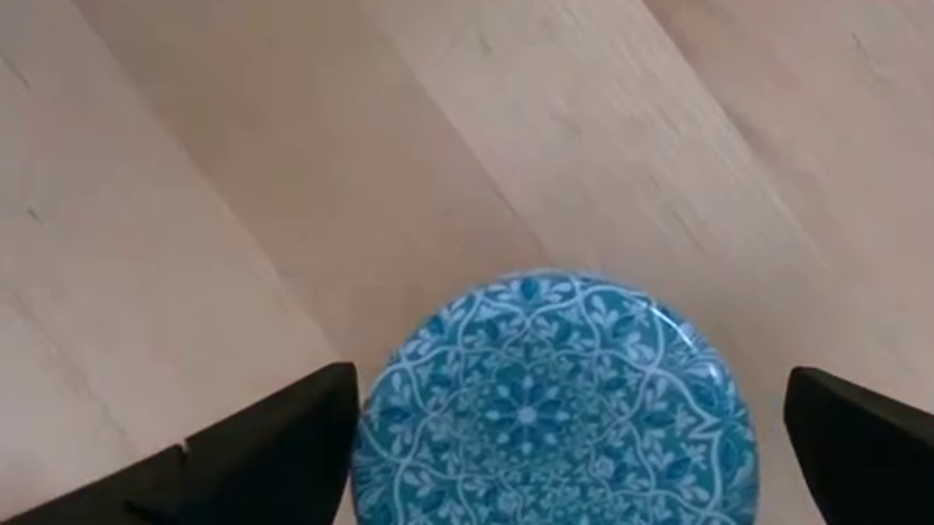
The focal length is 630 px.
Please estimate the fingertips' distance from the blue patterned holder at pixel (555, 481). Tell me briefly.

Around 19mm, I'd say.

